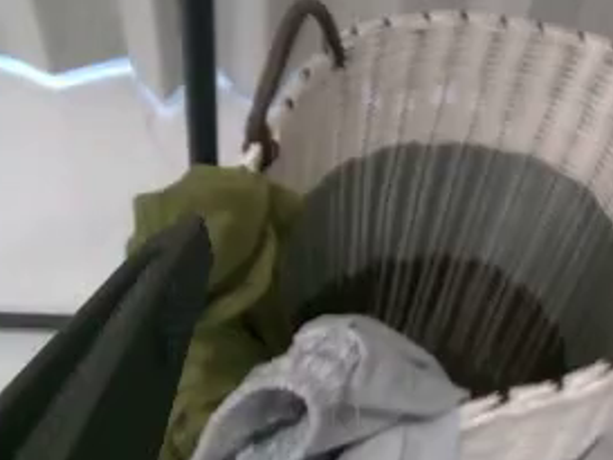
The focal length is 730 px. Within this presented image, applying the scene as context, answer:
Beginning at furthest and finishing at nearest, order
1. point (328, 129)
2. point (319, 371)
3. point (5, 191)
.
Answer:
point (5, 191), point (328, 129), point (319, 371)

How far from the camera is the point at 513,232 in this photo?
804mm

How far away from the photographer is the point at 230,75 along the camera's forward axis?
1279mm

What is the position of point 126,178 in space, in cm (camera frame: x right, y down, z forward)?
(-25.6, -7.4, 112.1)

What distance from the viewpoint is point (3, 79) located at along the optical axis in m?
1.25

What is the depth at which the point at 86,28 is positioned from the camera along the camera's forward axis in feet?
4.15

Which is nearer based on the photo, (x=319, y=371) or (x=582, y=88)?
(x=319, y=371)

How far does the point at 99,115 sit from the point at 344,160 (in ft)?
2.08

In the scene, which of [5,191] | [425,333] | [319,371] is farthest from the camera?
[5,191]

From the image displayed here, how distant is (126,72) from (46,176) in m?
0.27

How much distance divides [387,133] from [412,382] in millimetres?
391

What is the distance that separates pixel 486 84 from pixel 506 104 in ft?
0.11

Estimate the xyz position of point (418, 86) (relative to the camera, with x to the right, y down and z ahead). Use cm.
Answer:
(10.9, -13.7, 69.3)

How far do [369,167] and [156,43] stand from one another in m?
0.62

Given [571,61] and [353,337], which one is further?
[571,61]

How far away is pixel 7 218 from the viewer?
1049 mm

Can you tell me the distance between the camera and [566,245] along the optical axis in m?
0.74

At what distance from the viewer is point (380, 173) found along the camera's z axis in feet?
2.46

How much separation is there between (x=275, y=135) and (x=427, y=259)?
1.192ft

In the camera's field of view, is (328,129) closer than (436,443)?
No

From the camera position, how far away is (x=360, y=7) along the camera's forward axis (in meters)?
1.21

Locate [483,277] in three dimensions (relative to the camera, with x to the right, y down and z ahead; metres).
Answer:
(0.212, 0.056, 0.841)

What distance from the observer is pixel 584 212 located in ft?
2.32
